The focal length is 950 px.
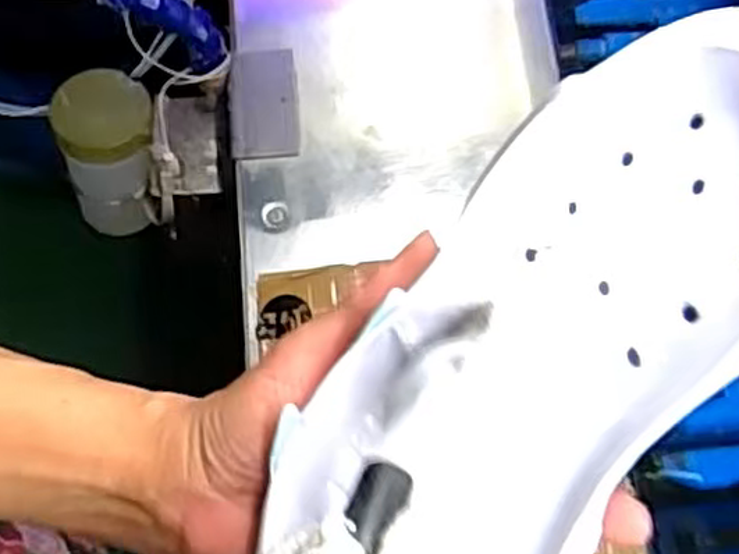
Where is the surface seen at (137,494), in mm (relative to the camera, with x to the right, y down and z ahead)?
(-78, 73, 319)

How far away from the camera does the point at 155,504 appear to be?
1.044ft

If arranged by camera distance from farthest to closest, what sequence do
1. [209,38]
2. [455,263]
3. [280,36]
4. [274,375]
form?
[280,36], [209,38], [274,375], [455,263]

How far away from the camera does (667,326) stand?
0.246 m

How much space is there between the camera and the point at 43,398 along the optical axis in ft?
1.078

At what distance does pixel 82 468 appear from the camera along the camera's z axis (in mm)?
321

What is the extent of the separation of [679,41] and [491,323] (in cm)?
9.0

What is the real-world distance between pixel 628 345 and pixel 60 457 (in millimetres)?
190

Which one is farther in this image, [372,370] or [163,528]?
[163,528]

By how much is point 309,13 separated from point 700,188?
0.529 m

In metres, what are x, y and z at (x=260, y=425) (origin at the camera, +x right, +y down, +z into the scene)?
(-0.035, 0.047, 0.304)

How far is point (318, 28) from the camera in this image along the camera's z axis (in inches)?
28.11

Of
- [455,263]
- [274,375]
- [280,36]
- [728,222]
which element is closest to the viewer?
[728,222]

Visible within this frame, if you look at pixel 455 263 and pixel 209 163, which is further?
pixel 209 163

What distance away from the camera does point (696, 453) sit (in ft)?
2.138

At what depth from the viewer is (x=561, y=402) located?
25.9 centimetres

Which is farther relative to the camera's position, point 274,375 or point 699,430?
point 699,430

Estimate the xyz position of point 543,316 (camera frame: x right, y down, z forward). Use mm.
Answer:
(47, 11, 264)

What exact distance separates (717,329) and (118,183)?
1.907ft

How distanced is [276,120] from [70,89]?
6.26 inches

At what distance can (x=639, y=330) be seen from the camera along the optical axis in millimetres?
250

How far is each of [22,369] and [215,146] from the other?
1.409 feet

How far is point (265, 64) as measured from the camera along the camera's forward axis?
685 millimetres
